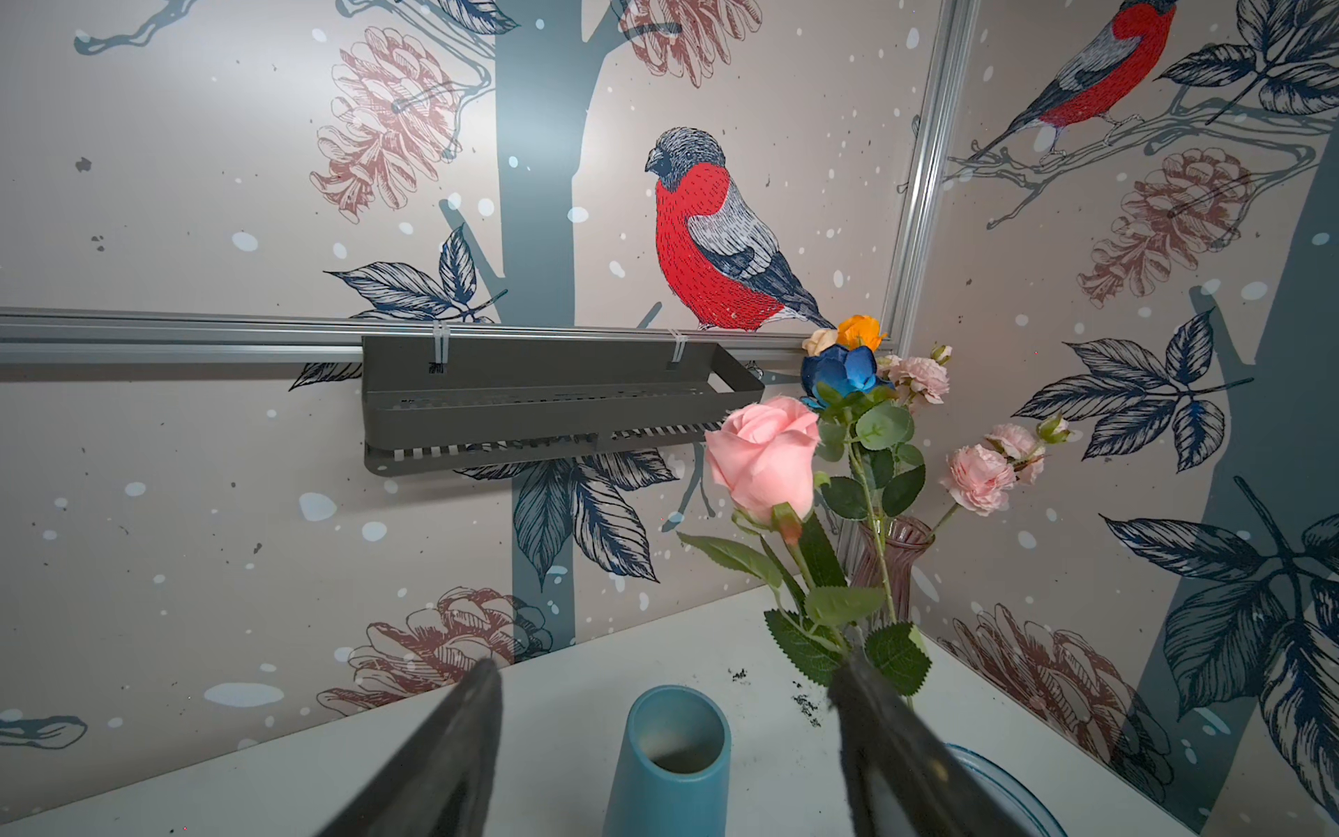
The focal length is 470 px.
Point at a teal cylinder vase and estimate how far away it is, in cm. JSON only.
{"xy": [690, 745], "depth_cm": 34.8}
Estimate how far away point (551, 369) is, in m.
0.533
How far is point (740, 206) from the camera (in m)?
0.665
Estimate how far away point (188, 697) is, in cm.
47.9
